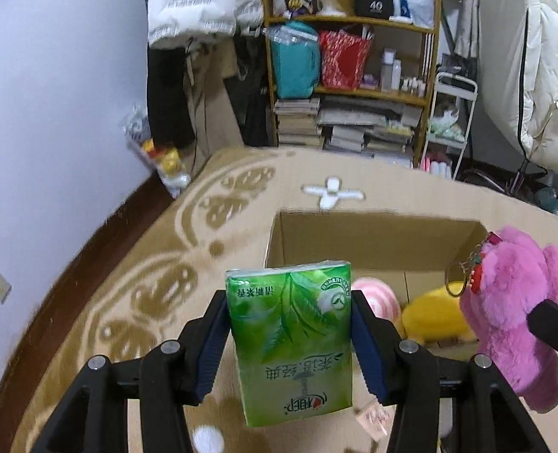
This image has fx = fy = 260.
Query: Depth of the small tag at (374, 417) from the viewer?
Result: 21.0 cm.
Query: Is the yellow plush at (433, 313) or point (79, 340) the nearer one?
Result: The yellow plush at (433, 313).
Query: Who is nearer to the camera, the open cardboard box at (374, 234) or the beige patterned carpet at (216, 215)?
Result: The open cardboard box.
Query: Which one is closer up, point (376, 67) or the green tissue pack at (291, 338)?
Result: The green tissue pack at (291, 338).
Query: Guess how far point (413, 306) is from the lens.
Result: 21.9 cm.
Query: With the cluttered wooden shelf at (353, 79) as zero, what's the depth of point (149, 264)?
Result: -53.7 cm.
